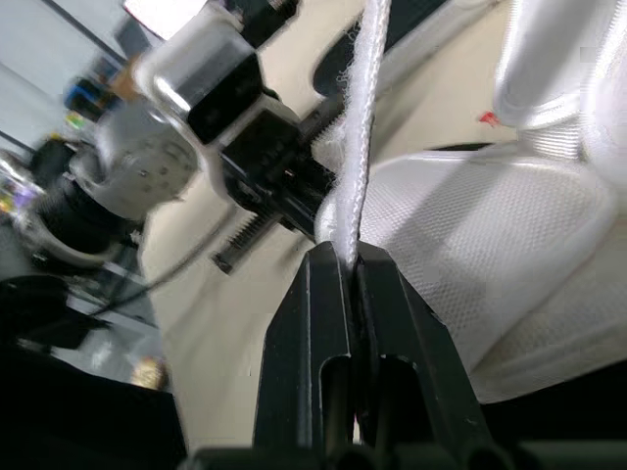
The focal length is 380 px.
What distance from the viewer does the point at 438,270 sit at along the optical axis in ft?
0.362

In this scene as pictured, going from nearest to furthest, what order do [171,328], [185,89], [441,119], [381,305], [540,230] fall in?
[381,305] → [540,230] → [185,89] → [441,119] → [171,328]

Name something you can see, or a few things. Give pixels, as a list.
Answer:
- strap (364, 117)

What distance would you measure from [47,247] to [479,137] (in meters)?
0.280

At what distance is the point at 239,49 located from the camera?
5.91 inches

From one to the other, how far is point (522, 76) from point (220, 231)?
0.910 feet

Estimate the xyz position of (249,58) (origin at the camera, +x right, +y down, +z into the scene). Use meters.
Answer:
(-0.026, -0.072, 0.152)

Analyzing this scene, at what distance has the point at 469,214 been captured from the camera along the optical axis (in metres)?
0.120

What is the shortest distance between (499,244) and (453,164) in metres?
0.053

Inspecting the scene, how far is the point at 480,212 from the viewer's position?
0.119 m

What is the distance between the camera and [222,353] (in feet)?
0.860

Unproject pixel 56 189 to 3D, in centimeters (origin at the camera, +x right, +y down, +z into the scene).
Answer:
(-16.9, -3.1, 24.8)

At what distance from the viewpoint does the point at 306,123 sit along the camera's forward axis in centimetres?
18.6

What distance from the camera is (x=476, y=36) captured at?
0.253 meters

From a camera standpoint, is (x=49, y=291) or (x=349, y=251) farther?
(x=49, y=291)

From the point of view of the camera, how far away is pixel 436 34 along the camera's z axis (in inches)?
11.19

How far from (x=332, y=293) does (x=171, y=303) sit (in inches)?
12.42

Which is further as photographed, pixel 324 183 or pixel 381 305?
pixel 324 183
